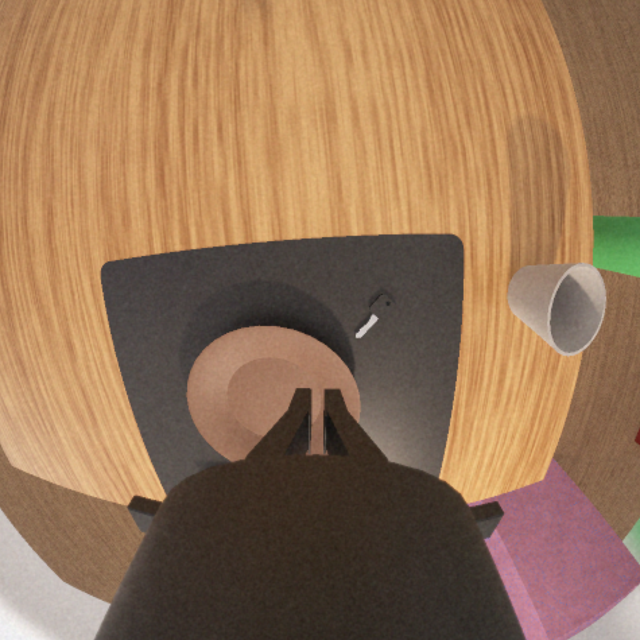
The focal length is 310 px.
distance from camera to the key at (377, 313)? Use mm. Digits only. 267
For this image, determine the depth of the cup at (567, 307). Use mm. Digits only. 233
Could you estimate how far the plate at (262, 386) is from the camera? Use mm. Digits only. 286
